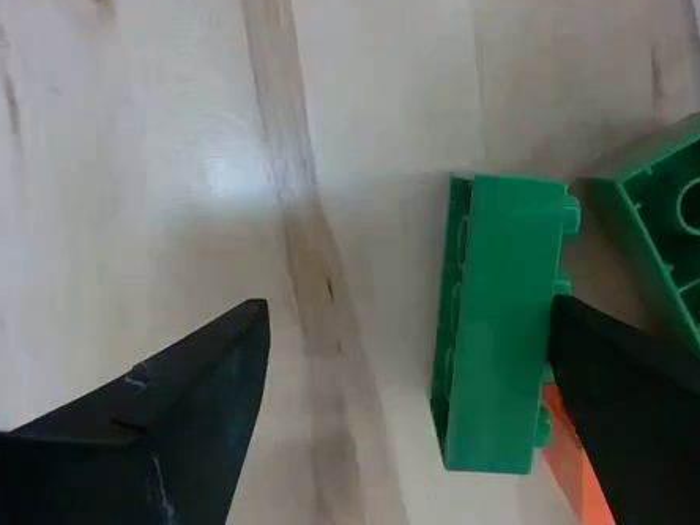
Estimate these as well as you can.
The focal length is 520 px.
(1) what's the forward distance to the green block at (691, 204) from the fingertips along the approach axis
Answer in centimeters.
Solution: 1.6 cm
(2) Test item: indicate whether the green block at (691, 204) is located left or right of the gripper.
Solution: right
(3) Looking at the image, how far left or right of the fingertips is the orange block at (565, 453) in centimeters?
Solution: right: 3.6 cm
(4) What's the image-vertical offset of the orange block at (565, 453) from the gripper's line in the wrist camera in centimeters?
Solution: down: 3.5 cm
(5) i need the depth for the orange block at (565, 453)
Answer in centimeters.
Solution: 12.2 cm
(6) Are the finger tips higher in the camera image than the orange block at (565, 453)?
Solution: yes
